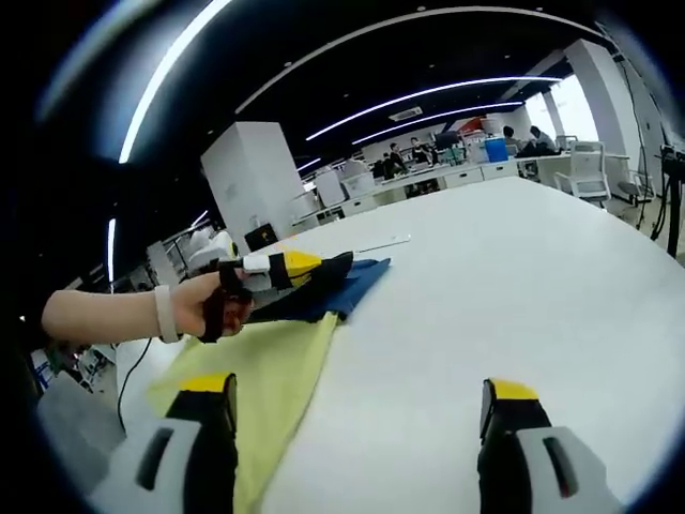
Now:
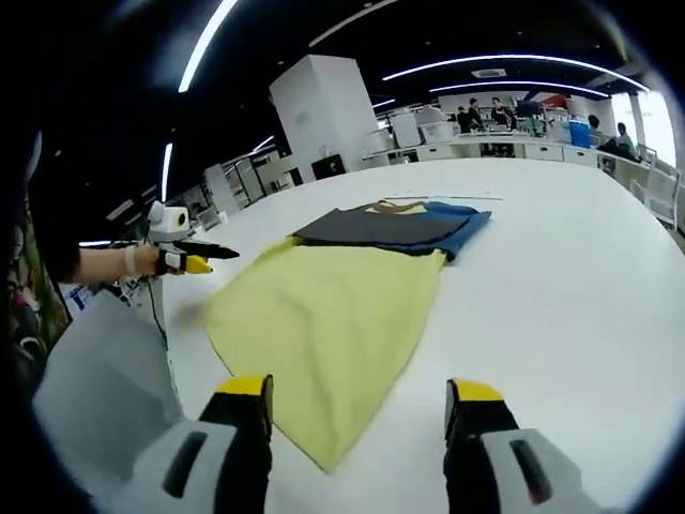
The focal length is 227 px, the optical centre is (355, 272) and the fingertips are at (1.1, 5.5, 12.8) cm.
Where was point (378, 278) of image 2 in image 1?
[278, 350]
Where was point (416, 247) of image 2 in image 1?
[312, 314]
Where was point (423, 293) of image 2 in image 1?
[314, 359]
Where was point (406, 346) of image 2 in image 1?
[296, 410]
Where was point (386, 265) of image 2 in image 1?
[286, 335]
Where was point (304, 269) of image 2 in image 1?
[222, 350]
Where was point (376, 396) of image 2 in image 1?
[274, 456]
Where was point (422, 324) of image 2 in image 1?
[311, 388]
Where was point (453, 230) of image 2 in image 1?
[343, 289]
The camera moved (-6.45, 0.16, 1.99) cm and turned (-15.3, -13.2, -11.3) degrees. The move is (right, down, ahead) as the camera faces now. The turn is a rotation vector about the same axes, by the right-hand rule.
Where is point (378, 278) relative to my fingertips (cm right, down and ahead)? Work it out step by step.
Match in image 1: (278, 350)
Lens distortion: too large to triangulate
Depth ≈ 25.3 cm
Right of the camera = (x − centre x) × depth / focal length = (378 − 355) × 25.3 / 227 = 2.6 cm
Down from the camera = (y − centre y) × depth / focal length = (278 − 272) × 25.3 / 227 = 0.7 cm
From the fingertips = (right, down, depth) − fingertips = (2.6, 0.7, 25.3) − (1.1, 5.5, 12.8) = (1.5, -4.8, 12.5) cm
Between the fingers? no
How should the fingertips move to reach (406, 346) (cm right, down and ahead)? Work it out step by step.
Match in image 1: (296, 410)
Lens distortion: too large to triangulate
Depth ≈ 16.7 cm
Right of the camera ≈ 4.0 cm
Down from the camera ≈ 5.7 cm
From the fingertips = (right, down, depth) − fingertips = (4.0, 5.7, 16.7) − (1.1, 5.5, 12.8) = (2.9, 0.2, 3.9) cm
Between the fingers? no
